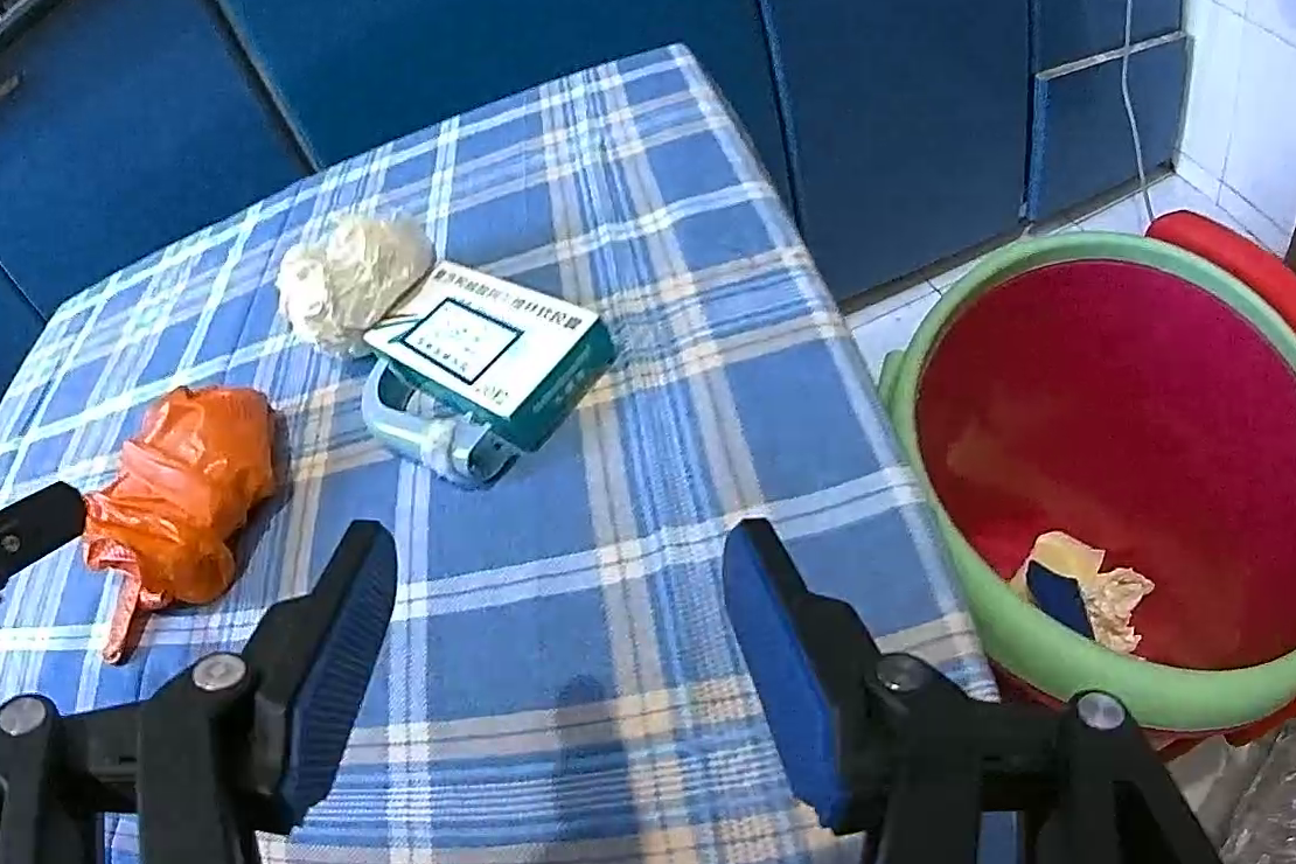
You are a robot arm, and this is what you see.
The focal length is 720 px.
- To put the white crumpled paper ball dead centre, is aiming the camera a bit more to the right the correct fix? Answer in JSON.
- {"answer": "no"}
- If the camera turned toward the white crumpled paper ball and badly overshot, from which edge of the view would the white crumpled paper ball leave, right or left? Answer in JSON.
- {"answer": "right"}
